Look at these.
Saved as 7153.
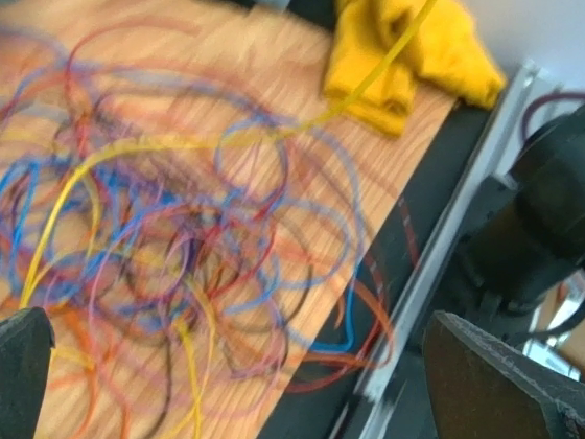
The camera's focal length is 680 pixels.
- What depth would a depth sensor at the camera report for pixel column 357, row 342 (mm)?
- 413 mm
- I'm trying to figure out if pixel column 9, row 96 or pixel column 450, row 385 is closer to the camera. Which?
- pixel column 450, row 385
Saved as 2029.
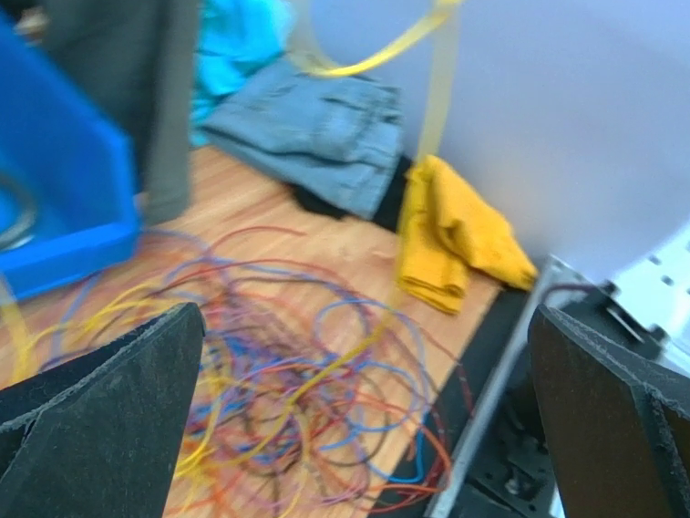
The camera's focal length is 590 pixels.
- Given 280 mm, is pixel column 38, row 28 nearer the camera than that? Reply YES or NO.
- NO
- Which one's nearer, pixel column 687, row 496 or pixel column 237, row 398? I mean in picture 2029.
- pixel column 687, row 496
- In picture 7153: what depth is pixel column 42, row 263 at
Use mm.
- 347 mm
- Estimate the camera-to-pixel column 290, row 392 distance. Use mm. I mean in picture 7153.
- 373 mm
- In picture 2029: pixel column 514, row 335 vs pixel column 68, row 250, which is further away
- pixel column 514, row 335
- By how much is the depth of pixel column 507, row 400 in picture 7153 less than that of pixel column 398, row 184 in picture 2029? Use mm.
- 625 mm
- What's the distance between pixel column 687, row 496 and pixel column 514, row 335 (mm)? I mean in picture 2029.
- 566 mm
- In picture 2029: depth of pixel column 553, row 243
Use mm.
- 776 mm
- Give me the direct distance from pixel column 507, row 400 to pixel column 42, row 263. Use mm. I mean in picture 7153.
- 293 mm
